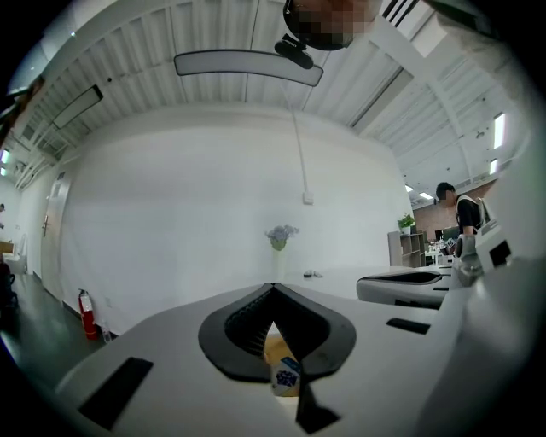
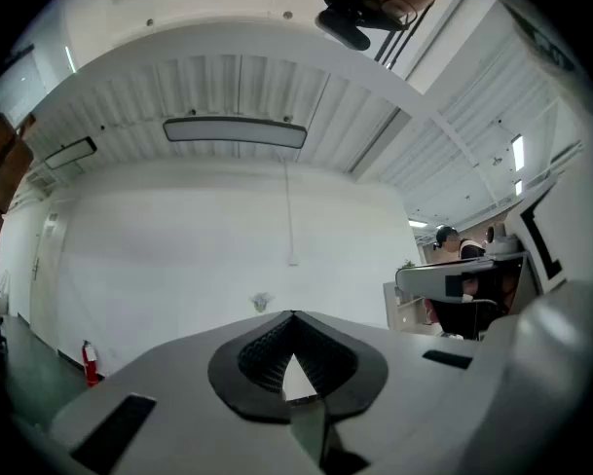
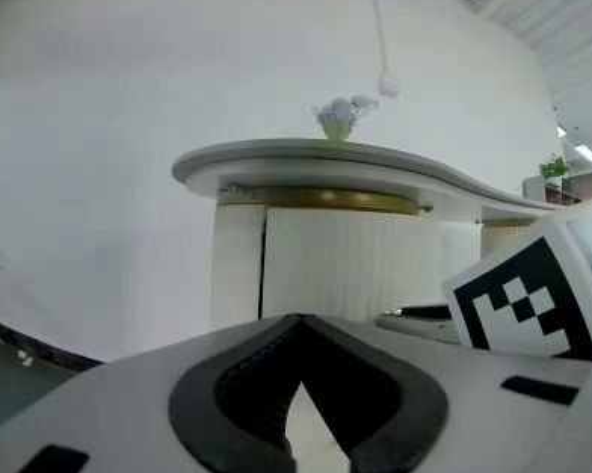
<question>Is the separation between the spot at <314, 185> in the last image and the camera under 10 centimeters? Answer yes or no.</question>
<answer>No.</answer>
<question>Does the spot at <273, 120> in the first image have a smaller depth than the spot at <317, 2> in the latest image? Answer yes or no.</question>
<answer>No.</answer>
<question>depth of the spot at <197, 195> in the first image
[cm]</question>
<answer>88.3 centimeters.</answer>
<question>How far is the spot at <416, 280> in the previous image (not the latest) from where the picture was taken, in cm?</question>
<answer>12.2 centimeters.</answer>
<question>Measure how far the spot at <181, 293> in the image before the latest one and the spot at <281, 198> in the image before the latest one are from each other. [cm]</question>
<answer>131.2 centimeters.</answer>
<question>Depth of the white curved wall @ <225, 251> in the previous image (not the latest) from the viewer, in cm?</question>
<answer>119.2 centimeters.</answer>
